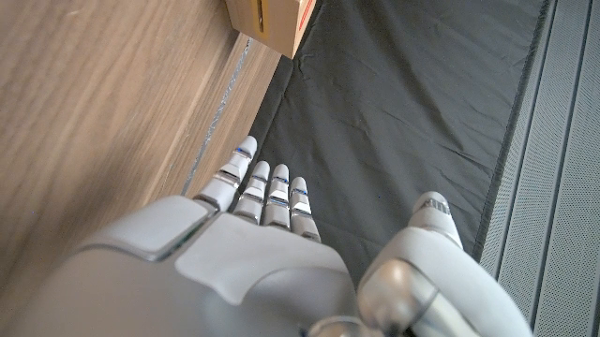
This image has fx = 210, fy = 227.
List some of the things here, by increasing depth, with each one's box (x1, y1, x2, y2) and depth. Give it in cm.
- cardboard box: [226, 0, 316, 58]; 23.7 cm
- black fabric sheet: [250, 0, 542, 283]; 67.7 cm

